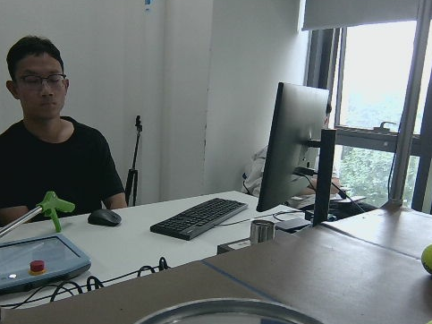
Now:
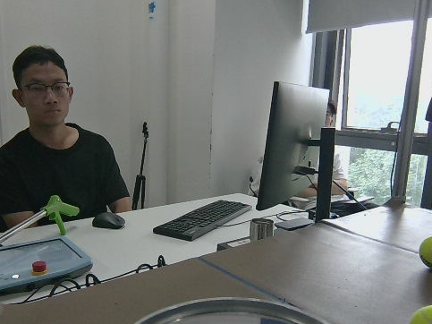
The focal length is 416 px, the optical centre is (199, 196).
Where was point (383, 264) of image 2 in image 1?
[385, 270]
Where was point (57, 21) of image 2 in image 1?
[51, 10]
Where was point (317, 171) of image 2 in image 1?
[316, 172]
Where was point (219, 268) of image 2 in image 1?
[221, 272]
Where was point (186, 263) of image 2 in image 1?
[189, 266]
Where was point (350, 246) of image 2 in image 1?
[351, 251]
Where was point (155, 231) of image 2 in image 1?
[152, 229]
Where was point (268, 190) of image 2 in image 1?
[269, 191]
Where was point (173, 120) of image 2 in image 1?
[168, 114]
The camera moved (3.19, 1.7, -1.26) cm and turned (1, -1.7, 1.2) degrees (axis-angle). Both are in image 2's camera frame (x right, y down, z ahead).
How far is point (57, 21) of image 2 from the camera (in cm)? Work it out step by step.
In image 1: (51, 10)
Lens distortion: small
Without the rotation = (51, 10) rotated by (-1, 1.7, -1.2) degrees = (62, 23)
Disparity in x = 62 - 57 = 5 px, too small to triangulate
Depth: about 238.8 cm
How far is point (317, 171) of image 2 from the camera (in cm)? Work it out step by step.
In image 1: (316, 172)
Lens distortion: small
Without the rotation = (316, 172) rotated by (-1, 1.7, -1.2) degrees = (329, 177)
Disparity in x = 329 - 317 = 12 px
Pixels from centre = 329 - 199 = 130 px
Depth = (focal length * move right - pixels from centre * move ahead) / disparity = (416 * 3.19 - 130 * (-1.26)) / 12 = (1327.04 - (-163.8)) / 12 = 1490.84 / 12 = 124.2 cm
